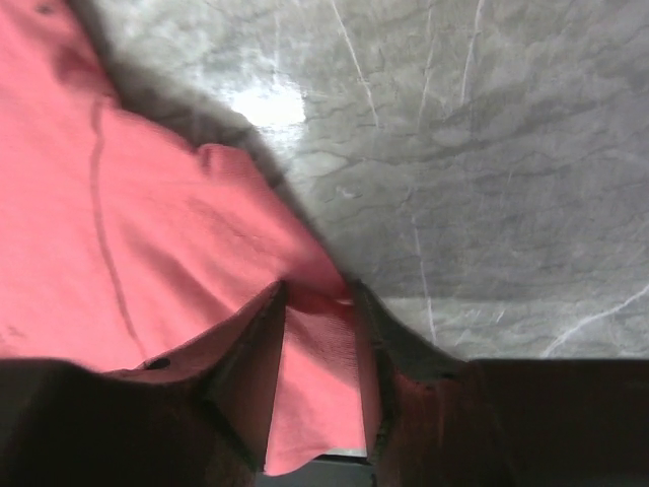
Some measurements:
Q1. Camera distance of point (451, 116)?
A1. about 10.8 cm

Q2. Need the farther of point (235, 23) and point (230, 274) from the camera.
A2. point (230, 274)

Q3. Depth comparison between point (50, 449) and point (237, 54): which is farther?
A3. point (237, 54)

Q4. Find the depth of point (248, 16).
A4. about 10.1 cm

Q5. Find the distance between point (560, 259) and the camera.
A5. about 13.0 cm

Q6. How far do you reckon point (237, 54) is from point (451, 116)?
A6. about 6.0 cm

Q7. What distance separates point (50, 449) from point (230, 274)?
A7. about 12.3 cm

